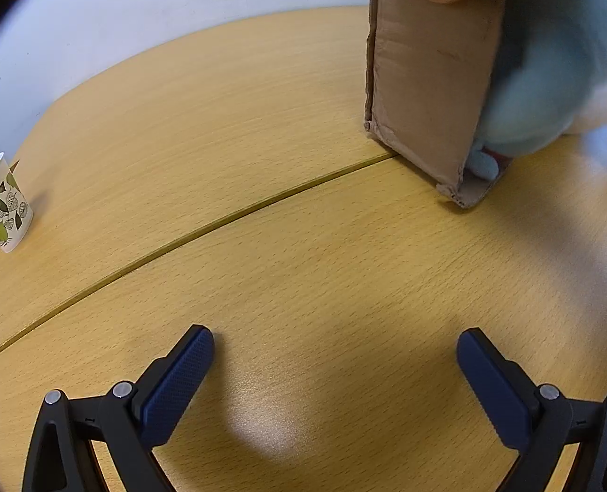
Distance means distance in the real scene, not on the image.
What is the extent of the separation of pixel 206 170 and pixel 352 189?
113 mm

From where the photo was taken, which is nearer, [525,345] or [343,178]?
[525,345]

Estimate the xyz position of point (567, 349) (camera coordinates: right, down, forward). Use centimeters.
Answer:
(15.7, 6.5, 11.1)

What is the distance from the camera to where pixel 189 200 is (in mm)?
193

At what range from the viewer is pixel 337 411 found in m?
0.114

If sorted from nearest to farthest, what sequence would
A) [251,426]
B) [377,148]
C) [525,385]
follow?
[525,385]
[251,426]
[377,148]

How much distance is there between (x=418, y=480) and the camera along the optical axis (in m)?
0.090

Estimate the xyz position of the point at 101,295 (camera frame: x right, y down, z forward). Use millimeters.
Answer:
(-134, 32, 154)

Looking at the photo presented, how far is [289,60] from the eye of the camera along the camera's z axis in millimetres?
336

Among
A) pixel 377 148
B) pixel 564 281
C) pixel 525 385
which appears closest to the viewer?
pixel 525 385

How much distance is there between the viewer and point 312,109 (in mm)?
248

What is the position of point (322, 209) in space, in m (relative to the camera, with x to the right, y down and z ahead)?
(0.012, -0.023, 0.180)

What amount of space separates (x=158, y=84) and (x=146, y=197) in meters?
0.284

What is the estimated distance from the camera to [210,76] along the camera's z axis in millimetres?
336

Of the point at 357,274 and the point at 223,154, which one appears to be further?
the point at 223,154

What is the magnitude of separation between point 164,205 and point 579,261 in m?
0.314

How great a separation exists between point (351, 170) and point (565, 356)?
0.195 meters

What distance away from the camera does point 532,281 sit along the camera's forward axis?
0.140 m

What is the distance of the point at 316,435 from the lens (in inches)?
4.25

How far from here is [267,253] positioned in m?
0.165

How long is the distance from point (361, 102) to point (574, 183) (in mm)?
237

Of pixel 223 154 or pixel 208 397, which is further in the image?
pixel 223 154

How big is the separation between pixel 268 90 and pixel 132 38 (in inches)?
24.76
